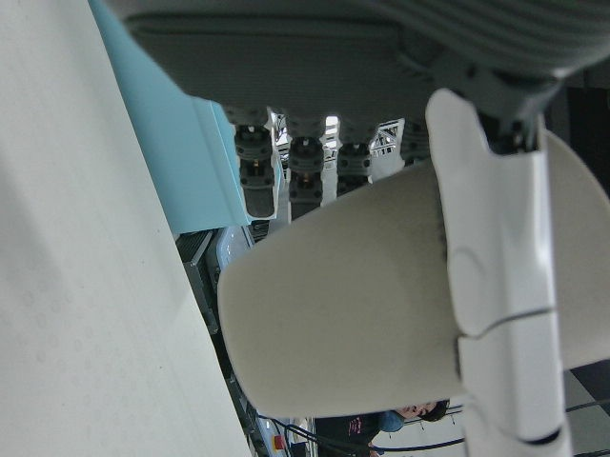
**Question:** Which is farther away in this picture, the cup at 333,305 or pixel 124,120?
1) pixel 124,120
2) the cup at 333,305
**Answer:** 1) pixel 124,120

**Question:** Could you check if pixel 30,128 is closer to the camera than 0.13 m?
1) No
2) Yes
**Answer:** 1) No

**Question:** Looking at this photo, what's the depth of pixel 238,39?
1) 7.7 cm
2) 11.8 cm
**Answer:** 1) 7.7 cm

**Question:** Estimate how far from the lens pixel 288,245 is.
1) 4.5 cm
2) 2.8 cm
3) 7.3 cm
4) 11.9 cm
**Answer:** 4) 11.9 cm

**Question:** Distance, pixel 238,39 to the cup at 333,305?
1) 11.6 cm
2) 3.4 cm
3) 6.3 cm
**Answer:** 3) 6.3 cm

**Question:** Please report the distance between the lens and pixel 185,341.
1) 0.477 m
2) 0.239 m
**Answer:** 1) 0.477 m

